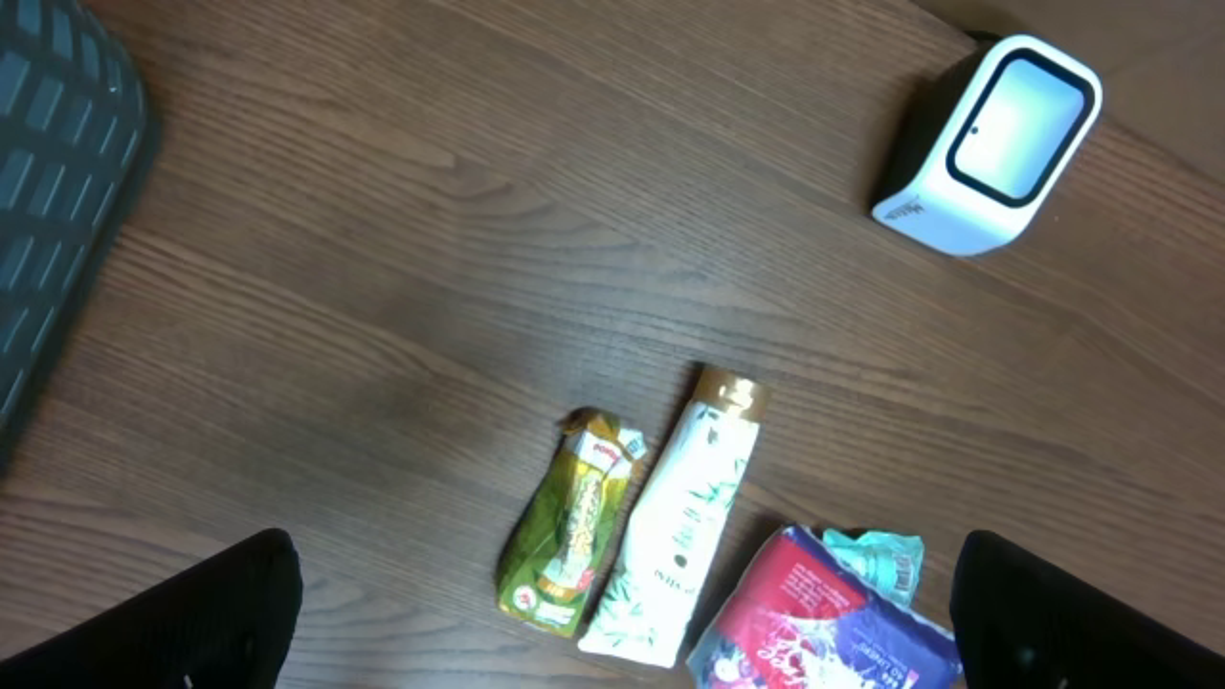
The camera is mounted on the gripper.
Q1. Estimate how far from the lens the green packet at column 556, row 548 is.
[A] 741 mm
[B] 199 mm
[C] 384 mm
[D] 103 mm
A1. C

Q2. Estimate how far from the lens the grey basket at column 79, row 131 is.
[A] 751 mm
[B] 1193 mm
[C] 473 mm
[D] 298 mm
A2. D

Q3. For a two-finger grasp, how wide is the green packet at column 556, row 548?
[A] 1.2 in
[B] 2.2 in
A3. B

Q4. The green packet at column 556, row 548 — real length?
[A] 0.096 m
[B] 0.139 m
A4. B

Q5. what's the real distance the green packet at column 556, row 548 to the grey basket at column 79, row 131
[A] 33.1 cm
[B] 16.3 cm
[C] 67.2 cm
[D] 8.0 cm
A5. A

